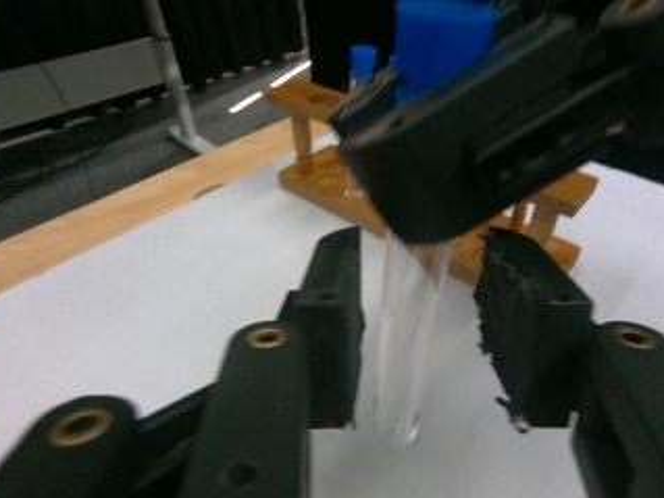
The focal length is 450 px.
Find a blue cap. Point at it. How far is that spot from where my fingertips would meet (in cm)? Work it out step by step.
Where the fingertips would meet: at (419, 281), depth: about 11.4 cm
Blue cap: at (444, 28), depth: about 7.6 cm
Ahead = object depth - fingertip depth = 7.6 - 11.4 = -3.8 cm
Right of the fingertips: about 0.1 cm
Down from the fingertips: about -4.5 cm
Straight-line distance = sqrt(ahead^2 + right^2 + down^2) = sqrt((-3.8)^2 + 0.1^2 + (-4.5)^2) = 5.9 cm
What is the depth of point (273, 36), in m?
2.34
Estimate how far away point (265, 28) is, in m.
2.29
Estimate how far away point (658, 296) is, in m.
0.30
